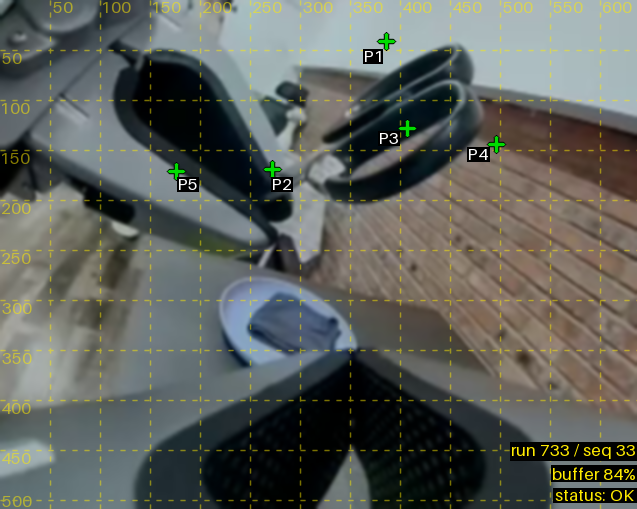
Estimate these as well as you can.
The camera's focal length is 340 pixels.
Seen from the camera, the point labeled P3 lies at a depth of 3.8 inches.
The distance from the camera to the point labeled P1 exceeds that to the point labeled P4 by 24.8 inches.
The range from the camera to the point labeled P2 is 6.1 inches.
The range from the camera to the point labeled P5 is 4.8 inches.
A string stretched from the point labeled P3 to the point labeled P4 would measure 41.5 inches.
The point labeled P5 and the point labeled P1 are 74.0 inches apart.
